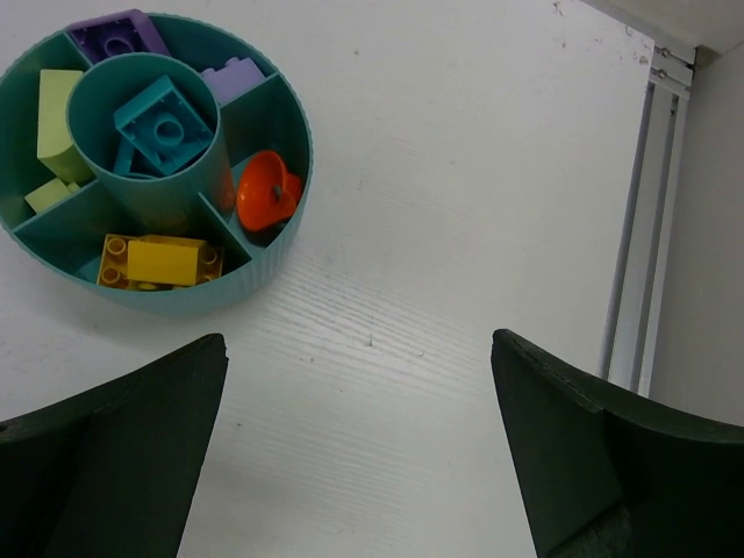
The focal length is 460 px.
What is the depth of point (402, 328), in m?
0.33
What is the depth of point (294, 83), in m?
0.35
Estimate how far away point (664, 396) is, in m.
0.38
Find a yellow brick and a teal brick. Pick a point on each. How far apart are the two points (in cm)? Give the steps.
Yellow brick: at (162, 262), depth ≈ 22.0 cm
Teal brick: at (162, 123), depth ≈ 21.6 cm
Difference across the image ≈ 6.5 cm
Depth difference = 22.0 - 21.6 = 0.4 cm
Total distance = √(difference across the image² + depth difference²) = √(6.5² + 0.4²) = 6.5 cm
